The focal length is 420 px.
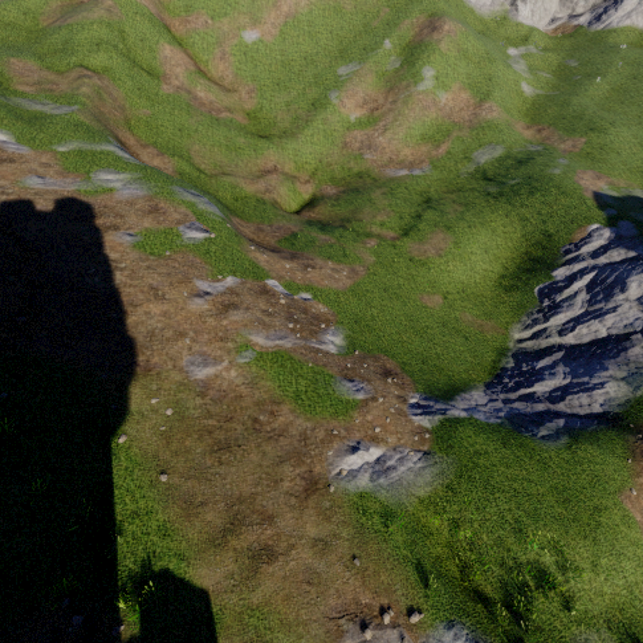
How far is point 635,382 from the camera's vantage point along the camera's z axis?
22.6 metres

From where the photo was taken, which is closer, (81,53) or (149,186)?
(149,186)

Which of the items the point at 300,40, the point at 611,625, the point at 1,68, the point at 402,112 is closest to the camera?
the point at 611,625

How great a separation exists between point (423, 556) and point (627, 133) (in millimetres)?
48499

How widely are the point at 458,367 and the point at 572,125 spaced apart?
36241 mm

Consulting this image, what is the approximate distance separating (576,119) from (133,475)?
175 feet

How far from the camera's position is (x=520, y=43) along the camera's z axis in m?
53.9

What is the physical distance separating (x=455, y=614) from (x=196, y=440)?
1071cm

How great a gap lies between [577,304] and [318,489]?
23.6 metres

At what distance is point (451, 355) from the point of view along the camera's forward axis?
26574 millimetres

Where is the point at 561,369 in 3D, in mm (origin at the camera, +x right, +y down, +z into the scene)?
(14730, 2886, 25140)

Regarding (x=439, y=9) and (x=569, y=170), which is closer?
(x=569, y=170)

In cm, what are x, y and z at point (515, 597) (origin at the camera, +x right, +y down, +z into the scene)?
(686, 966, 1497)

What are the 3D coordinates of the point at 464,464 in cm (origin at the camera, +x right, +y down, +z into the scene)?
(620, 610, 1813)

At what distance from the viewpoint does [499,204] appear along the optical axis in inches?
1460

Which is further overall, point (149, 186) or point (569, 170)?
point (569, 170)

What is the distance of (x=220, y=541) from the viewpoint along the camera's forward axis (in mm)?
14263

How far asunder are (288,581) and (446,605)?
17.1 feet

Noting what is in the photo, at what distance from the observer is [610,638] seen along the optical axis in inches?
554

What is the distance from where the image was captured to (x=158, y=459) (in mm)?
15956

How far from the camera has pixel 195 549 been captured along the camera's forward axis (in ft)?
45.8

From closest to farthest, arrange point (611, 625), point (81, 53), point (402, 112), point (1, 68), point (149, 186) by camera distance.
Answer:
point (611, 625) → point (149, 186) → point (1, 68) → point (81, 53) → point (402, 112)

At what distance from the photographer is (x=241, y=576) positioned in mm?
13633
